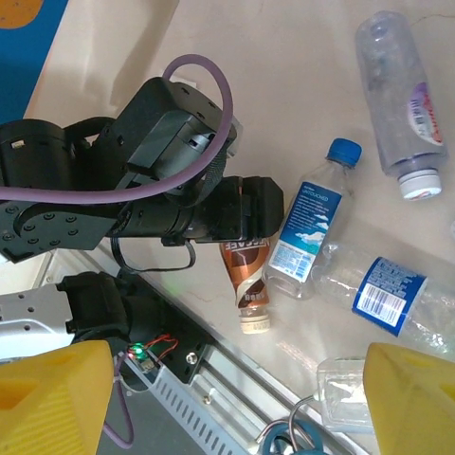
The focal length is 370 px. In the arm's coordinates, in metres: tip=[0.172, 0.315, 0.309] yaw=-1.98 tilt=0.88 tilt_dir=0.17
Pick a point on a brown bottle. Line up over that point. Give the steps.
Brown bottle: at (245, 258)
Spot straight below the gripper: (410, 332)
Offset right in the image ≈ -0.154 m
Offset up in the image ≈ 0.071 m
Image right, in the arm's axes = (cos(yaw), sin(yaw)) = (cos(-1.98), sin(-1.98)) = (-0.398, -0.917)
Image up, in the arm's axes = (-sin(yaw), cos(yaw)) = (0.917, -0.398)
Move = offset right * image right + offset up * image up = -0.154 * (-0.398, -0.917) + 0.071 * (0.917, -0.398) = (0.126, 0.113) m
Goal = tip + move = (0.172, 0.315) + (0.126, 0.113) = (0.298, 0.428) m
Length of the move = sqrt(0.126^2 + 0.113^2) = 0.169 m
Already lined up (within 0.02 m)? 0.169 >= 0.02, so no
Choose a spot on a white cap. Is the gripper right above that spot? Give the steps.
White cap: at (419, 185)
Spot straight below the gripper: (410, 332)
Offset right in the image ≈ 0.016 m
Offset up in the image ≈ 0.120 m
Image right, in the arm's axes = (cos(yaw), sin(yaw)) = (cos(-1.98), sin(-1.98)) = (-0.398, -0.917)
Image up, in the arm's axes = (-sin(yaw), cos(yaw)) = (0.917, -0.398)
Move = offset right * image right + offset up * image up = 0.016 * (-0.398, -0.917) + 0.120 * (0.917, -0.398) = (0.104, -0.062) m
Goal = tip + move = (0.172, 0.315) + (0.104, -0.062) = (0.276, 0.253) m
Length of the move = sqrt(0.104^2 + (-0.062)^2) = 0.121 m
Lined up (within 0.02 m)? 0.121 >= 0.02, so no
